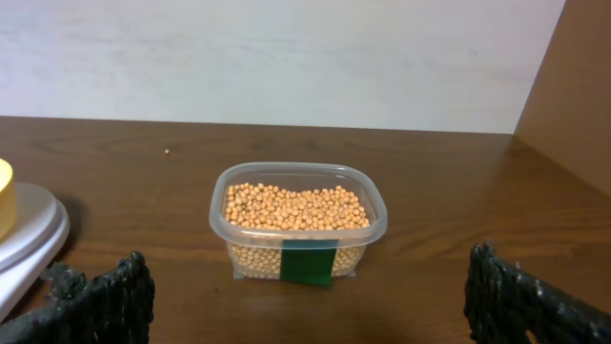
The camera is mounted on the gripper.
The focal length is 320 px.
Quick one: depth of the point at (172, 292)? 27.8 cm
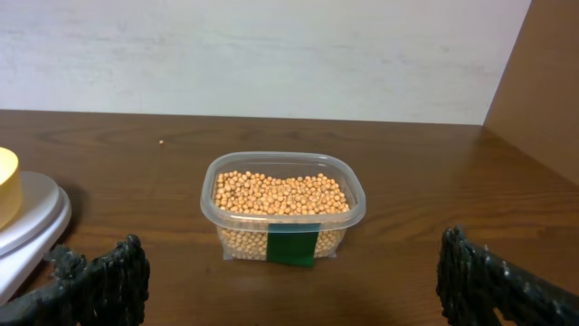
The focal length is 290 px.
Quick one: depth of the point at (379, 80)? 60.1 cm
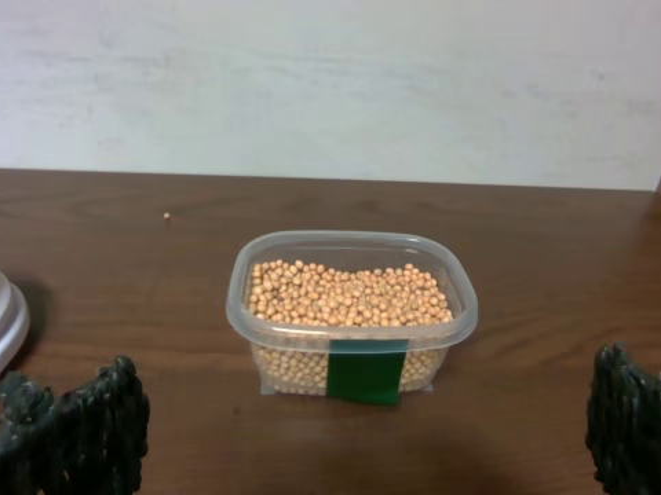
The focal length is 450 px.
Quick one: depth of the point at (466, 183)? 62.7 cm
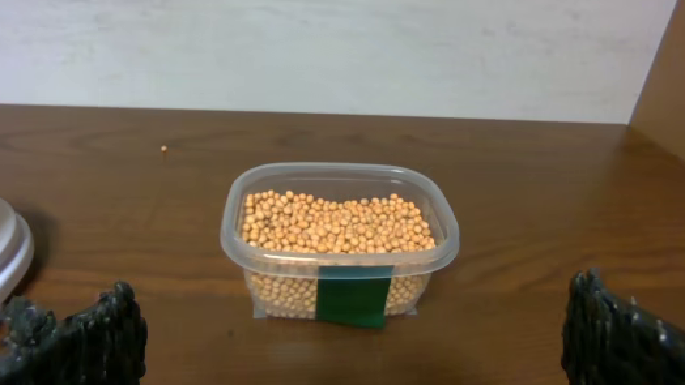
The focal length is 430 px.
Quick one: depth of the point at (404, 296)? 28.4 cm
